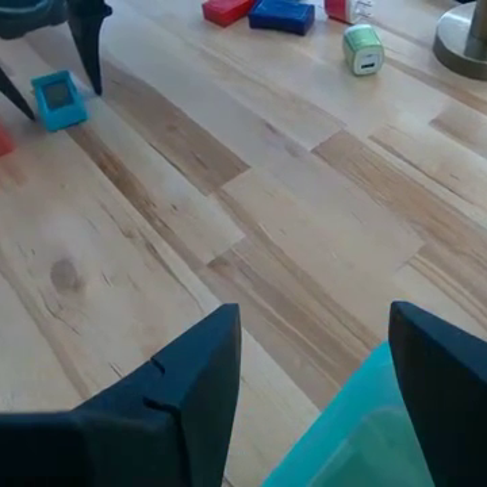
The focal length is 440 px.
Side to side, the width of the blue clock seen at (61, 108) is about 3cm.
